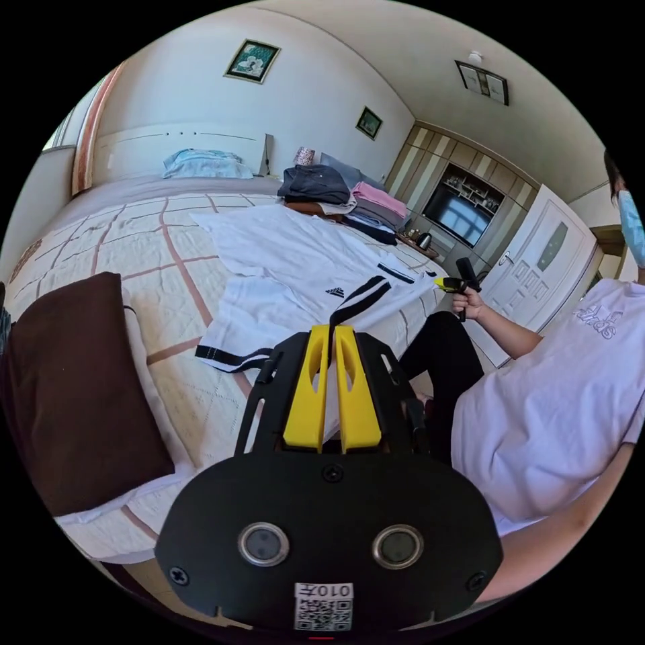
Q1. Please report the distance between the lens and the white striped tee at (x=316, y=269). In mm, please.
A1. Approx. 417 mm

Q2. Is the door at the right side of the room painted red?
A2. No, the door is white.

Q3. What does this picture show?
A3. A fisheye view of a bedroom where a person in a light-coloured top is beside a bed with a white shirt spread out on it and folded clothes around it, with a black and yellow gripper in front.

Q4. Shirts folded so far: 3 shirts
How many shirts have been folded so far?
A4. So far, 3 shirts have been folded.

